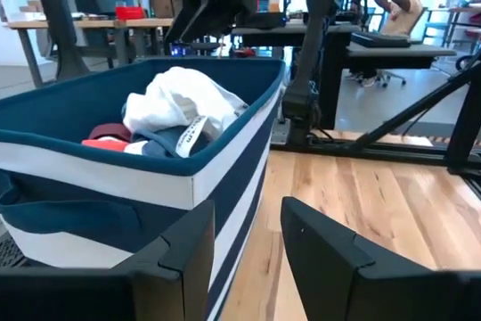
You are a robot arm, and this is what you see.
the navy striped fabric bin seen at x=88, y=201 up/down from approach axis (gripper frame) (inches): down: 2
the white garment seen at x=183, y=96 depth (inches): 12
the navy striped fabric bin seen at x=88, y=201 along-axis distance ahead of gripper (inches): 4
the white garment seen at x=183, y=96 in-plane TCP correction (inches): left: 2 and up: 1
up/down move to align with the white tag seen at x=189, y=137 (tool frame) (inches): down: 1
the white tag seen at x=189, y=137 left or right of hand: left
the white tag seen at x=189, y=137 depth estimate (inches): 12
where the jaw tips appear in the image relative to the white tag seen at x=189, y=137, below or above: below
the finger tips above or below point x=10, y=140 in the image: below
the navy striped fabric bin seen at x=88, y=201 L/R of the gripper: left
